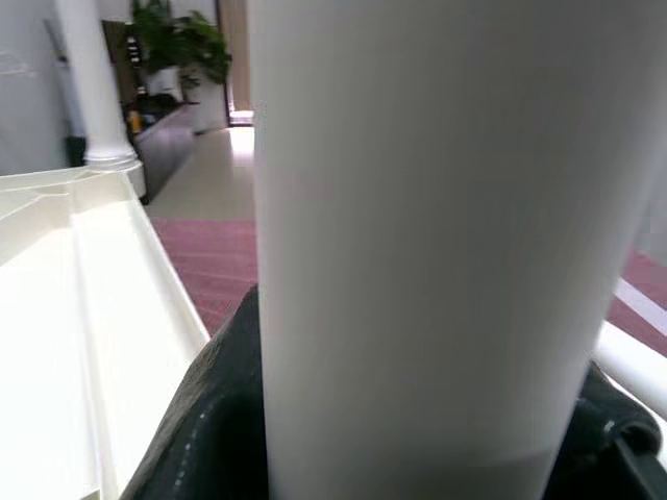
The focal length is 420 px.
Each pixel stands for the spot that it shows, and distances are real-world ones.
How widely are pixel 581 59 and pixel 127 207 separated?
0.416m

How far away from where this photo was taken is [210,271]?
31.9 cm

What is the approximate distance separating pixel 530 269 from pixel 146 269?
29.5 centimetres

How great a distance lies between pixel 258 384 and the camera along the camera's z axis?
2.32 inches

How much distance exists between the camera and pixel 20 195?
0.383m

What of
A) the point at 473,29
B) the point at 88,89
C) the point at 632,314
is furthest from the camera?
the point at 88,89

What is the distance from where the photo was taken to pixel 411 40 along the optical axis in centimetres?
4.0

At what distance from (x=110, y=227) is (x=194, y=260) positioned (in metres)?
0.088

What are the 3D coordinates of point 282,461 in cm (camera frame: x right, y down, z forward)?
(-0.7, 3.1, 5.9)

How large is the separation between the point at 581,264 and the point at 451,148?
0.84 inches

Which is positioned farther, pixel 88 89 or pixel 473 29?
pixel 88 89

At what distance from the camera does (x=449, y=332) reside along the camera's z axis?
0.050m

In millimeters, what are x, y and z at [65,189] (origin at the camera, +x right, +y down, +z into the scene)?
(-251, -50, 395)

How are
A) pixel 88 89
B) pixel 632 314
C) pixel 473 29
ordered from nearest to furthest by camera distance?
pixel 473 29 → pixel 632 314 → pixel 88 89

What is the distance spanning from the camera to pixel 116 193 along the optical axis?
16.10 inches

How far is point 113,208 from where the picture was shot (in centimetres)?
39.3

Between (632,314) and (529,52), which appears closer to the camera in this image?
(529,52)

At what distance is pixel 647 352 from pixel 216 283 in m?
0.257

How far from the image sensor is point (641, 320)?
0.752ft

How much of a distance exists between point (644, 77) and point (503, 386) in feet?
0.125

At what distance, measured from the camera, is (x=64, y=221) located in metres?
0.376

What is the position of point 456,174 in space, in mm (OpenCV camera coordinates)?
(13, -7, 44)

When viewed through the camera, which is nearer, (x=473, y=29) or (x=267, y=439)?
(x=473, y=29)
